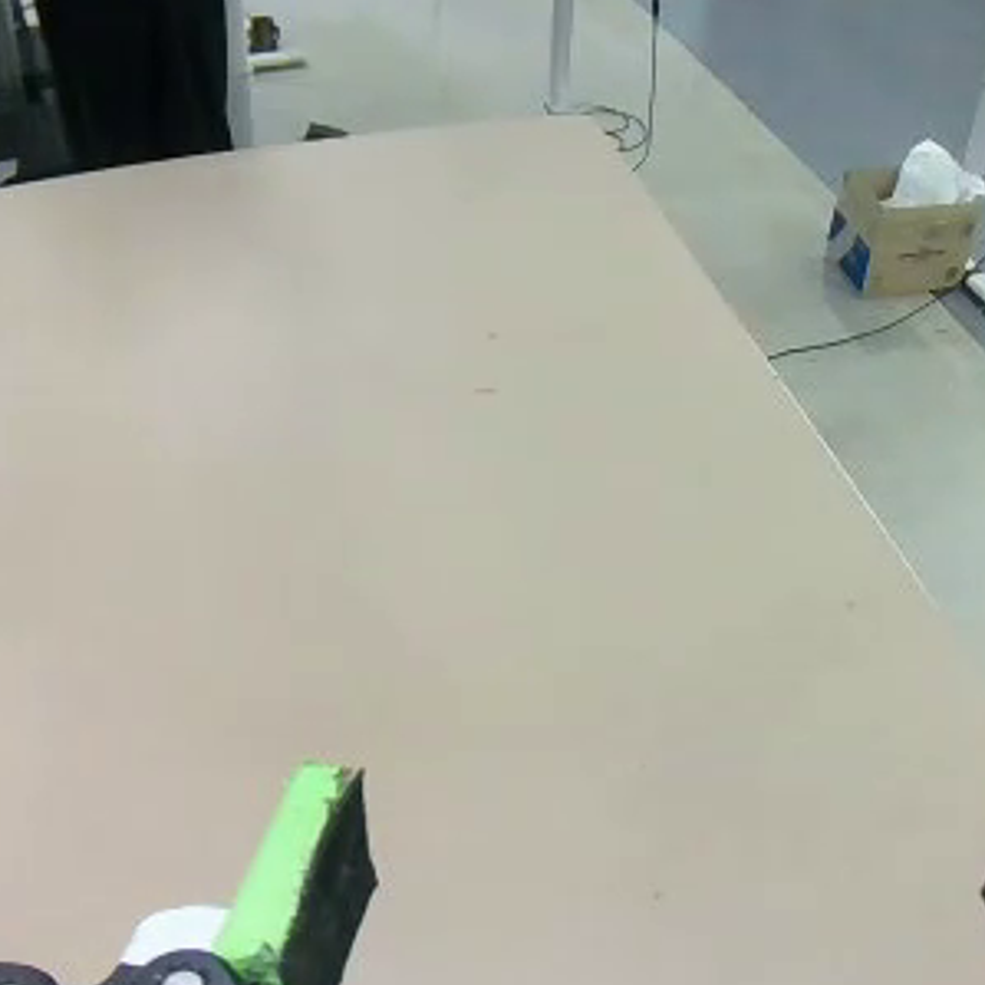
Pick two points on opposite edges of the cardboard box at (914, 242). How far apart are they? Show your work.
Actual span ~ 31.9 cm
Edge pixels: (836, 218), (968, 259)
Span in the image = sqrt((968 - 836)**2 + (259 - 218)**2) = 138 px
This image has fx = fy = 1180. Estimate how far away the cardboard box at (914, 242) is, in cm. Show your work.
Distance from the camera = focal length * actual span / span in the image = 1180 * 31.9 / 138 = 272.8 cm
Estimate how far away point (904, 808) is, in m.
0.538
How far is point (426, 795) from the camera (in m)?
0.528
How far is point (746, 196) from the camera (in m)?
2.937
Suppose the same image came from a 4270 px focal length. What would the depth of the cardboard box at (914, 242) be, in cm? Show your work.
Distance from the camera = focal length * actual span / span in the image = 4270 * 31.9 / 138 = 987.1 cm
